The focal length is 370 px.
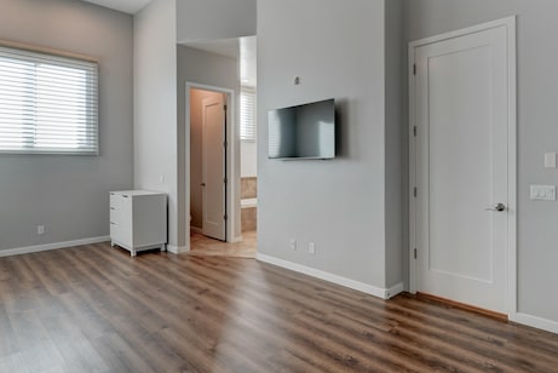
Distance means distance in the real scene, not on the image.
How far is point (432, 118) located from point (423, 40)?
749 mm

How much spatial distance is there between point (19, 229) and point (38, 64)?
93.3 inches

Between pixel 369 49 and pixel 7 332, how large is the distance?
3.83 meters

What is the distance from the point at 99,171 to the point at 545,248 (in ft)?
19.8

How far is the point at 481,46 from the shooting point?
115 inches

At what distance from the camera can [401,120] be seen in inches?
139

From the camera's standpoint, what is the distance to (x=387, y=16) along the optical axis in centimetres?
330

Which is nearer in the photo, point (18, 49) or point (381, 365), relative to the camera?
point (381, 365)

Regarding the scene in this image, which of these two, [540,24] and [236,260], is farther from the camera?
[236,260]

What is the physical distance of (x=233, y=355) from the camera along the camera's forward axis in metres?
2.58

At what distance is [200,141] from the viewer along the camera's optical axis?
6.64 m

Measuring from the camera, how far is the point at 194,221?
7.04 meters

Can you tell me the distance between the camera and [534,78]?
104 inches

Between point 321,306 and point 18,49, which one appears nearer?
point 321,306

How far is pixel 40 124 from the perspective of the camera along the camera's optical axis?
5528 millimetres

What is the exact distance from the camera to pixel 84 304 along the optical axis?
11.7ft

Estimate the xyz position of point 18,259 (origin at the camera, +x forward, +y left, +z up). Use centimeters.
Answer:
(524, 345, -95)

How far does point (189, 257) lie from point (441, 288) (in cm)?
328

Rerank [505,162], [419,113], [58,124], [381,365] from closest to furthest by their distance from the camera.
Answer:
[381,365]
[505,162]
[419,113]
[58,124]

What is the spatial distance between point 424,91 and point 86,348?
345 cm

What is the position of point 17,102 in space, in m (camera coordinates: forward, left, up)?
(5.31, 3.63, 1.19)

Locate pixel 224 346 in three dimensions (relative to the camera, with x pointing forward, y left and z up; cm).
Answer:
(270, 37, -112)

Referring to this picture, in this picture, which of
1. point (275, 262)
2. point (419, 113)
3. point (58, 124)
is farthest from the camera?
point (58, 124)
